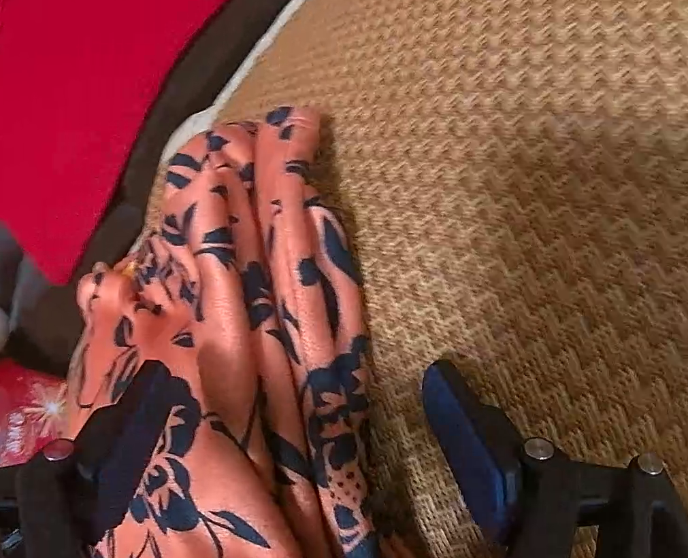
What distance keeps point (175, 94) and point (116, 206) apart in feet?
0.67

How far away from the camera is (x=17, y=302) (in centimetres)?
70.2

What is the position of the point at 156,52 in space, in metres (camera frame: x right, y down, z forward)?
(-0.219, -0.270, 0.413)

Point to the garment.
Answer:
[259, 289]

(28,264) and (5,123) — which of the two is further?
(28,264)

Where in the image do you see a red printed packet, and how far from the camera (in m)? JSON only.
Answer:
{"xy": [14, 419], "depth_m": 0.613}

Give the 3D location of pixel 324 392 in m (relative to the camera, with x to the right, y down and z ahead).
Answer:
(-0.006, 0.040, 0.145)

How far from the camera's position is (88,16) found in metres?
0.39

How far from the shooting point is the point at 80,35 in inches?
15.75

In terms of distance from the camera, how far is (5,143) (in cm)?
50.1

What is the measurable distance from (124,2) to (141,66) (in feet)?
0.29

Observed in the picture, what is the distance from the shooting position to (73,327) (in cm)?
70.2

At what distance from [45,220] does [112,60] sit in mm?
316

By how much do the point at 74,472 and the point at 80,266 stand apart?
0.68 metres

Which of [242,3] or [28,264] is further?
[28,264]

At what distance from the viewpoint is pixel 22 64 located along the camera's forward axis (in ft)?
1.40

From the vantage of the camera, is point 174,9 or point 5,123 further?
point 5,123

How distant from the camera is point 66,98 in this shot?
1.487 ft

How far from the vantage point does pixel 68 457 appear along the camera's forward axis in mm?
68
